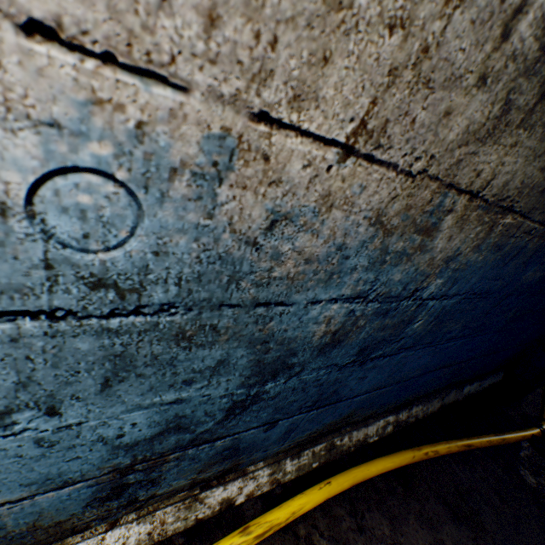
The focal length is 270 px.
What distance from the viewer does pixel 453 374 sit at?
2049mm

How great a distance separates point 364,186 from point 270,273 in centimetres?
24

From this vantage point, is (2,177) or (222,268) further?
(222,268)

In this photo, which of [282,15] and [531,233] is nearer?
[282,15]

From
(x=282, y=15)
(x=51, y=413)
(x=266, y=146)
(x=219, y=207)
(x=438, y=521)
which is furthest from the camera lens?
(x=438, y=521)

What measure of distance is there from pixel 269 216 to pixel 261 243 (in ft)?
0.17

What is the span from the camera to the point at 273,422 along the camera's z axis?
1078mm

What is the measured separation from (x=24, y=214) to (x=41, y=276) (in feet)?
0.29

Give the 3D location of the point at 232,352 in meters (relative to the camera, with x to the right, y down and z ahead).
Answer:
(-0.09, 0.19, 0.65)

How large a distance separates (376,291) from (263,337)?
1.12 feet

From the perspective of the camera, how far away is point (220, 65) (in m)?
0.29

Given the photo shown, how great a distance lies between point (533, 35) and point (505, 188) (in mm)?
353

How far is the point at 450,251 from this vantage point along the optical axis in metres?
0.79

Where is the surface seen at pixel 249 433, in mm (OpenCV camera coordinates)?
(-89, 616, 1041)

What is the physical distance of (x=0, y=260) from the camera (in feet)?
1.06

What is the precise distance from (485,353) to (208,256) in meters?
2.46

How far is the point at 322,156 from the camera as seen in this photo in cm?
42

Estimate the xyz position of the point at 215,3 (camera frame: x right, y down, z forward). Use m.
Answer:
(-0.05, -0.26, 0.26)

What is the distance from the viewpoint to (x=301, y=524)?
1.35 metres

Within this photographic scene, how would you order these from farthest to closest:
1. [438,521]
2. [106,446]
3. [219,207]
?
[438,521] > [106,446] > [219,207]

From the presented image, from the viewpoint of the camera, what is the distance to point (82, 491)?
78 centimetres

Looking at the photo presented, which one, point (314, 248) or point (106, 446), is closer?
point (314, 248)

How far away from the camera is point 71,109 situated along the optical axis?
268mm
